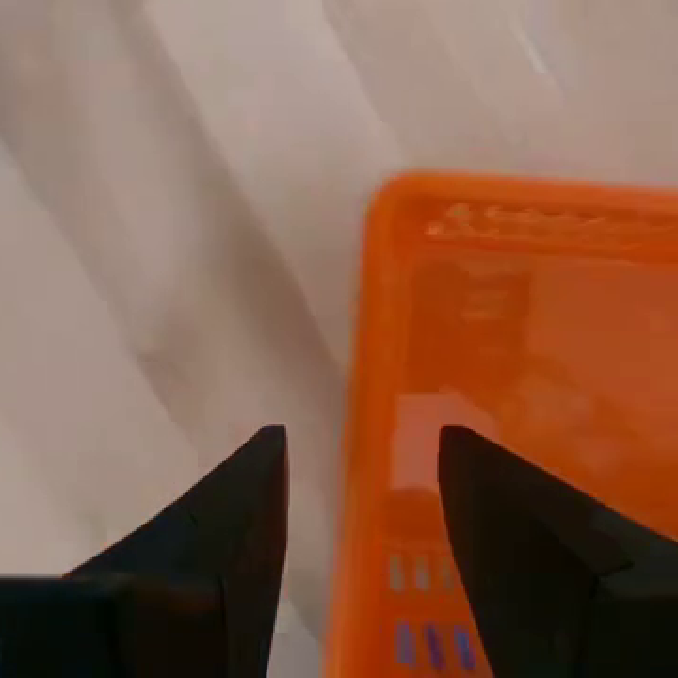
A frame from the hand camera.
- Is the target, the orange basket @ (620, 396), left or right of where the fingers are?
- right
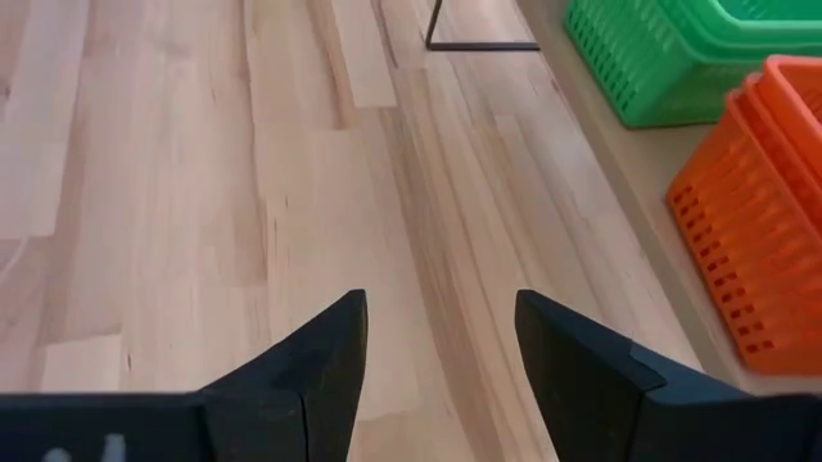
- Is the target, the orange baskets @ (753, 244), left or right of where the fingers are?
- right
